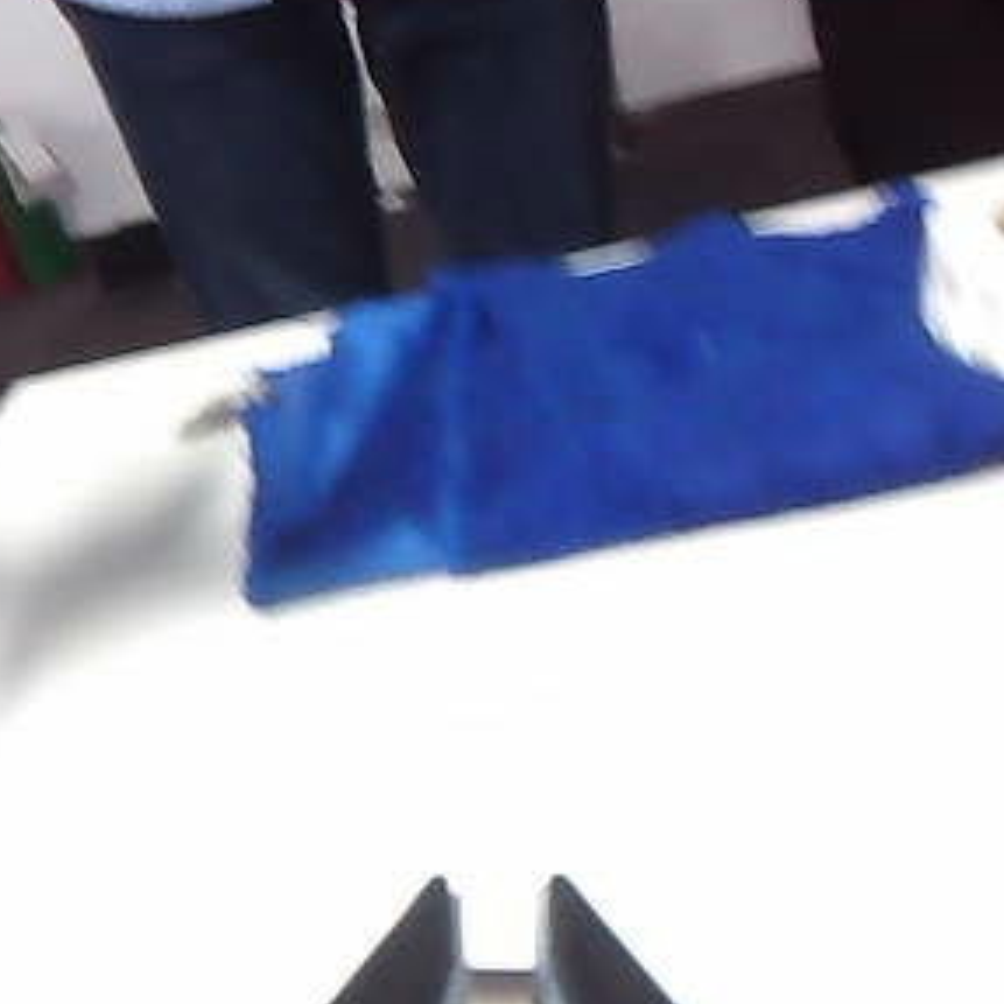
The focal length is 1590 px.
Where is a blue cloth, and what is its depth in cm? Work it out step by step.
Location: (522, 411)
Opposite edges: (253, 458), (926, 330)
Span in pixels = √((926 − 253)² + (458 − 330)²) = 685 px
Physical span ≈ 20.2 cm
Depth = focal length × physical span ÷ span in pixels = 1590 × 20.2 ÷ 685 = 46.9 cm
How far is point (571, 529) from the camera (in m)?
0.38
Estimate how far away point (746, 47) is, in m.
3.47
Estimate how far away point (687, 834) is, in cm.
28.8
